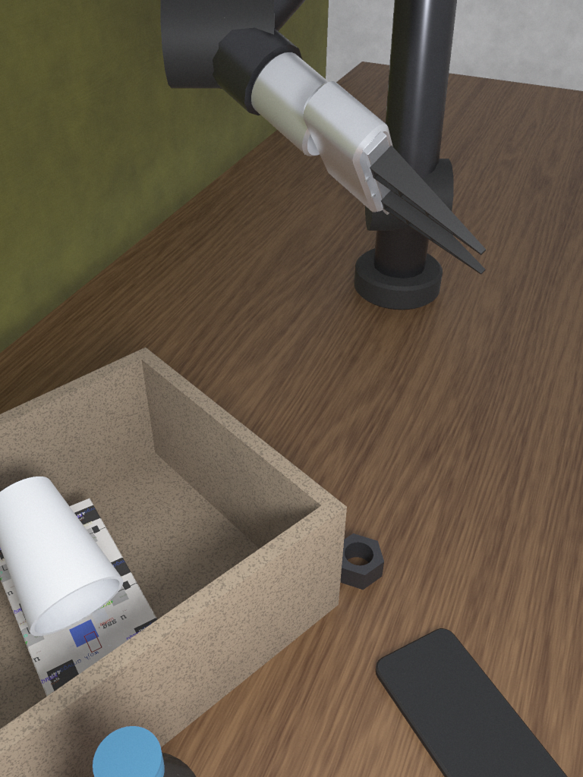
[request] How far off is the cup at (51,558) from whoever took this picture? No need to be exact.
[reply] The camera is 51 centimetres from the cup at (51,558).
[request] From this vantage point, how far off is the nut at (366,552)? No need to be exact.
[reply] That's 64 centimetres.
[request] Please report the distance between the lens and pixel (52,394). No need to be exact.
[reply] Roughly 63 centimetres from the viewpoint.
[request] Which is nearer to us in this shot, pixel (572,62) or pixel (193,133)?
[reply] Looks like pixel (193,133).
[request] How far is pixel (157,410) from me, looking through this camera? No need to be exact.
[reply] Its depth is about 70 centimetres.
[request] Is pixel (26,767) more in the foreground than pixel (323,209)?
[reply] yes
